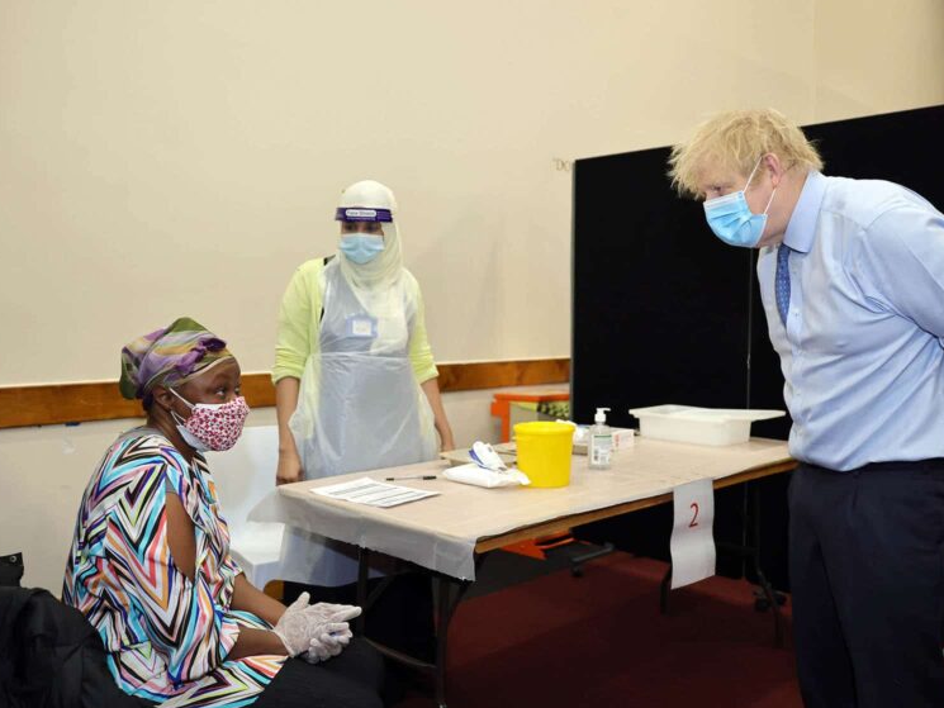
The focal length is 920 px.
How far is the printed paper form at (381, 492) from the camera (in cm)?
214.4
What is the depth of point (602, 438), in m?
2.457
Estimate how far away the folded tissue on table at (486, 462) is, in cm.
229.3
